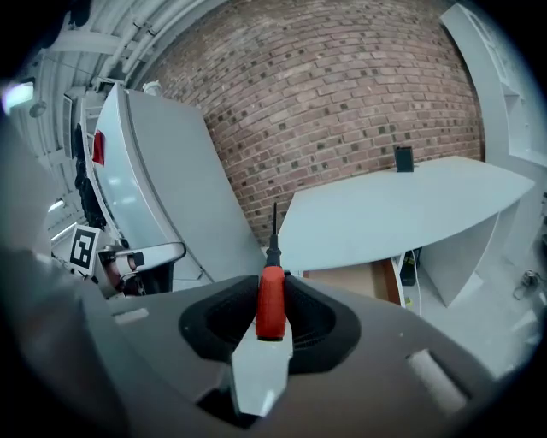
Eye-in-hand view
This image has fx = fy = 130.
1. Depth-wise, which is further back, the spot at (380, 227) or the spot at (326, 184)?
the spot at (326, 184)
2. In this picture, how far from the camera is the spot at (233, 232)?
0.74 m
3. Work out how far the spot at (276, 298) is from the camera's viewpoint.
0.09 m
4. Checking: how far is the spot at (392, 220) from the spot at (380, 227)?
0.05 m
5. Let me know the depth of the spot at (305, 241).
0.35 m
6. Estimate how far from the lens the spot at (392, 220) is.
0.28 m
7. Depth reading at the spot at (253, 130)?
0.71 m
8. Using depth, how far is the spot at (253, 130) from the spot at (233, 232)?
0.63 m
